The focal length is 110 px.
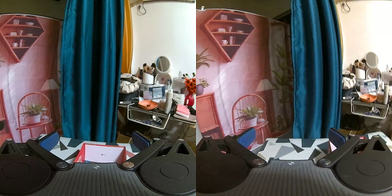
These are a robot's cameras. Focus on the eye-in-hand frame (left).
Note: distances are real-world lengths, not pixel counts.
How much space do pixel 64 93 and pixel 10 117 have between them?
0.672 meters

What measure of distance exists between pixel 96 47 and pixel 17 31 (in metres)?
0.784

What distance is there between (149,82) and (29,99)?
1.287 meters

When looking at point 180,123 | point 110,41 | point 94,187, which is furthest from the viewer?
point 180,123

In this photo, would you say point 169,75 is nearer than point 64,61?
No

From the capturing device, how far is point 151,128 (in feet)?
4.142

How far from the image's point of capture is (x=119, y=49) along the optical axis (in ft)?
3.196

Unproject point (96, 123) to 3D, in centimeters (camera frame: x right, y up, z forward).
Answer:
(-1.2, -19.9, 88.4)

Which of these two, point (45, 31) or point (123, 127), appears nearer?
point (45, 31)

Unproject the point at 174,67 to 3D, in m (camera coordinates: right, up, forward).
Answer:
(0.865, 0.360, 1.029)

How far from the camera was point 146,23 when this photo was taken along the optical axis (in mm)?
1127

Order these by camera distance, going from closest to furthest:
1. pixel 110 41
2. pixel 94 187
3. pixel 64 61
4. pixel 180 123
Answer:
pixel 94 187 < pixel 64 61 < pixel 110 41 < pixel 180 123

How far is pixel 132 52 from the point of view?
1.289 m

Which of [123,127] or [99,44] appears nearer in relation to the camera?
[99,44]

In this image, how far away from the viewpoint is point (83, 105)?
0.775 m

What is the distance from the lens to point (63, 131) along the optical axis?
2.809 ft

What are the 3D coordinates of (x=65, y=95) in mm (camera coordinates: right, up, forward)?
(-227, 17, 768)

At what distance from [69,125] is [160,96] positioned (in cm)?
87.7

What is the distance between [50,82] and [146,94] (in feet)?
3.452

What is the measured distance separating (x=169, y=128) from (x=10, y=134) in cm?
184.8

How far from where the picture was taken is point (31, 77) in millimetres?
1007

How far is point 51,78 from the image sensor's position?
4.022 ft

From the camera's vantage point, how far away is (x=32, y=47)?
91.4 centimetres
